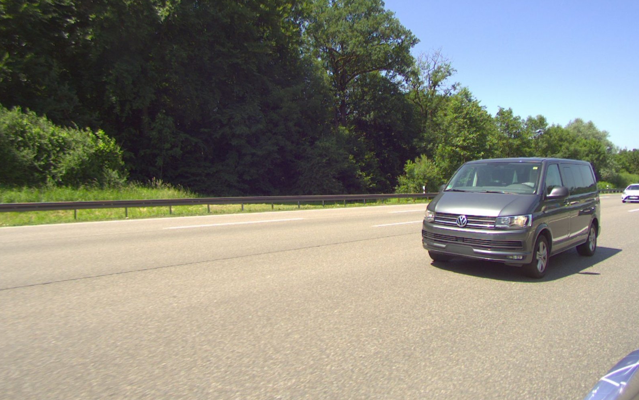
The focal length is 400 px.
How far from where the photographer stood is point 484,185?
28.7 feet

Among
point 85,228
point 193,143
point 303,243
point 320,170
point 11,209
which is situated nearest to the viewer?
point 303,243

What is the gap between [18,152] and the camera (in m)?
17.9

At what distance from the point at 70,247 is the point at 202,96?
946 inches

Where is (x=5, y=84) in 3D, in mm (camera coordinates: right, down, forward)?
(-19525, -6874, 23301)

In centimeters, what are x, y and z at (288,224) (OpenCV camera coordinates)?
(-110, 82, 1393)

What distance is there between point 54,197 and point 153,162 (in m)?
14.7

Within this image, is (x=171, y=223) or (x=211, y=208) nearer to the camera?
(x=171, y=223)

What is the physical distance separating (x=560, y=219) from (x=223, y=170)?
29.0m

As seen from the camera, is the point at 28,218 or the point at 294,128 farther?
the point at 294,128

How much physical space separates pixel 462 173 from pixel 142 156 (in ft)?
99.1

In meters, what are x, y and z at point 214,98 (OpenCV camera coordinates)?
(-8.59, -7.95, 31.78)

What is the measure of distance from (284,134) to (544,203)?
33886mm

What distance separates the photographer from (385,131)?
54651mm

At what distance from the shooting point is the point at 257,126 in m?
33.3

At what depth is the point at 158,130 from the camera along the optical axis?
32453mm

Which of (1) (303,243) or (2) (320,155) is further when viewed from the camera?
(2) (320,155)

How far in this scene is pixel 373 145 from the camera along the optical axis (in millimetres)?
55248

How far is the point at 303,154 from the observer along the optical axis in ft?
121

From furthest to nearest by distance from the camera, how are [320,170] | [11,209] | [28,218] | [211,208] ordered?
[320,170], [211,208], [28,218], [11,209]

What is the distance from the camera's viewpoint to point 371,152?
49405 millimetres

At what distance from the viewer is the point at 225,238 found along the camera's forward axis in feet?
33.4

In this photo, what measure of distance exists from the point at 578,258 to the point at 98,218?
1579 cm
